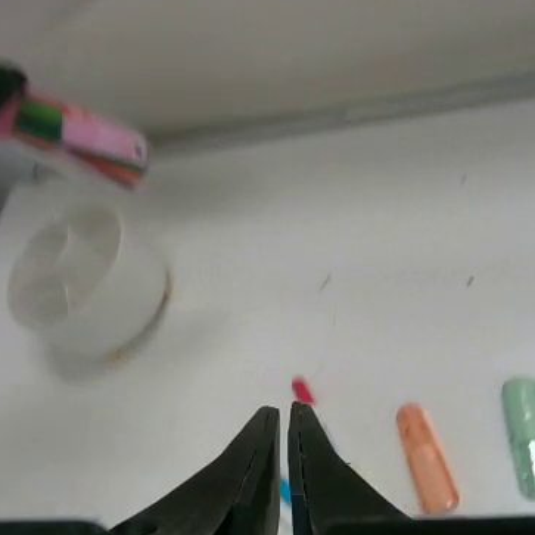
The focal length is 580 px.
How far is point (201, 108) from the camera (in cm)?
72.3
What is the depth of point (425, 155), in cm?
57.6
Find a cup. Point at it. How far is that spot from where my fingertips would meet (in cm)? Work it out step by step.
Where the fingertips would meet: pixel (285, 417), depth ≈ 14.9 cm
Cup: pixel (84, 286), depth ≈ 56.1 cm
Forward = object depth − fingertip depth = 56.1 − 14.9 = 41.2 cm
Right of the fingertips ≈ -20.9 cm
Down from the fingertips ≈ -7.2 cm
Straight-line distance = √(forward² + right² + down²) = √(41.2² + (-20.9)² + (-7.2)²) = 46.8 cm
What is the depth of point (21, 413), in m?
0.644
